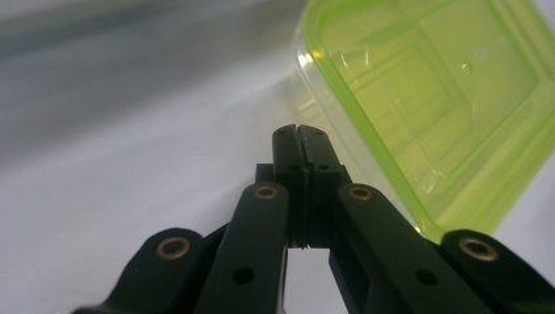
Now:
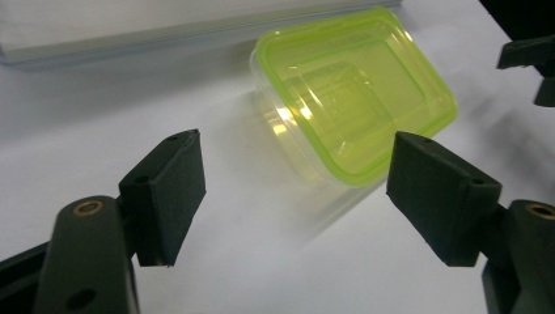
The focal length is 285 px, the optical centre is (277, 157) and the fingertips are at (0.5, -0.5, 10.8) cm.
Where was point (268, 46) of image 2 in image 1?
[322, 17]
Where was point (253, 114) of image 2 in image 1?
[288, 114]
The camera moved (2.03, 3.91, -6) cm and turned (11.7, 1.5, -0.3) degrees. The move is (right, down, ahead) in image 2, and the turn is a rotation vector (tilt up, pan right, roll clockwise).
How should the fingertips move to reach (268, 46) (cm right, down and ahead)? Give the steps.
Same point in image 1: (322, 17)
Lens distortion: small
With the camera's turn undone = (322, 17) rotated by (-11.7, -1.5, 0.3) degrees = (312, 84)
Shift in x = 312 - 268 = 44 px
Pixels from centre = 312 - 277 = 35 px
Depth = (focal length * move right - pixels from centre * move ahead) / shift = (285 * 2.03 - 35 * (-6)) / 44 = (578.55 - (-210)) / 44 = 788.55 / 44 = 17.9 cm
Right of the camera = (x - centre x) * depth / focal length = (268 - 277) * 17.9 / 285 = -0.6 cm
Down from the camera = (y - centre y) * depth / focal length = (46 - 157) * 17.9 / 285 = -7.0 cm
From the fingertips = (right, down, depth) - fingertips = (-0.6, -7.0, 17.9) - (0.5, -0.5, 10.8) = (-1.1, -6.5, 7.1) cm
Between the fingers? no
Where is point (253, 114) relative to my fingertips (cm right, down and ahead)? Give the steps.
Same point in image 1: (288, 114)
Lens distortion: small
With the camera's turn undone = (288, 114) rotated by (-11.7, -1.5, 0.3) degrees = (281, 173)
Shift in y = 173 - 114 = 59 px
Pixels from centre = 173 - 157 = 16 px
Depth = (focal length * move down - pixels from centre * move ahead) / shift = (285 * 3.91 - 16 * (-6)) / 59 = (1114.35 - (-96)) / 59 = 1210.35 / 59 = 20.5 cm
Right of the camera = (x - centre x) * depth / focal length = (253 - 277) * 20.5 / 285 = -1.7 cm
Down from the camera = (y - centre y) * depth / focal length = (114 - 157) * 20.5 / 285 = -3.1 cm
From the fingertips = (right, down, depth) - fingertips = (-1.7, -3.1, 20.5) - (0.5, -0.5, 10.8) = (-2.2, -2.6, 9.7) cm
Between the fingers? no
